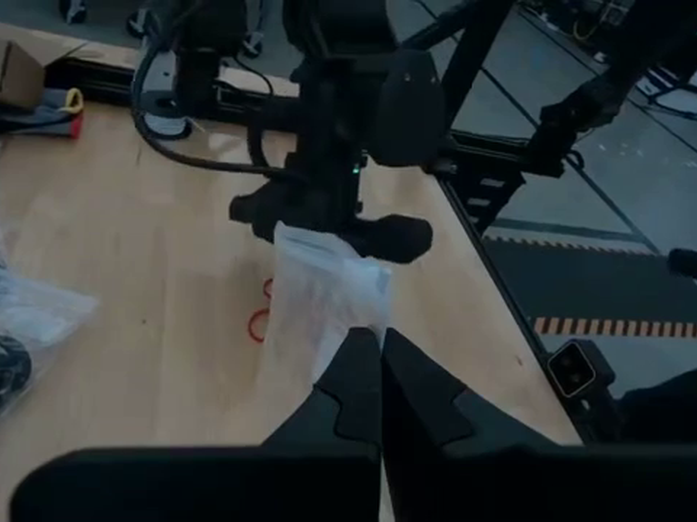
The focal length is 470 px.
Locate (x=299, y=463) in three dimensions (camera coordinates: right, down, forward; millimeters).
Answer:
(-4, 15, 35)

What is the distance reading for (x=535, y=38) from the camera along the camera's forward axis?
16.945ft

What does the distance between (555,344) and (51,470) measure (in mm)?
1772

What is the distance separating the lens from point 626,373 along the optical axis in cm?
164.8

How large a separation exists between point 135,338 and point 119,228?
0.134 metres

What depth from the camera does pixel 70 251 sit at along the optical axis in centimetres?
41.8

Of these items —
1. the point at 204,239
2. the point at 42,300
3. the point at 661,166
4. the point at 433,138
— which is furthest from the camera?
the point at 661,166

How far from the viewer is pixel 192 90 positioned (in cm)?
60.9

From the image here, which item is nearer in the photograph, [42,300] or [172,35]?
[42,300]

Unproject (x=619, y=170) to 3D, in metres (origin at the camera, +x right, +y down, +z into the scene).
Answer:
(1.748, -0.586, 3.068)

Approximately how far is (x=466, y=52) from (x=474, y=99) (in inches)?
109.16

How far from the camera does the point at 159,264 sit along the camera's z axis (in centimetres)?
43.9

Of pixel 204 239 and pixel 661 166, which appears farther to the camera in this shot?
pixel 661 166

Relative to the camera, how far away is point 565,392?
0.464 metres

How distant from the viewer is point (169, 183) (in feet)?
1.728

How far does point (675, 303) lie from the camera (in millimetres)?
2065

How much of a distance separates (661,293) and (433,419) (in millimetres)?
2446
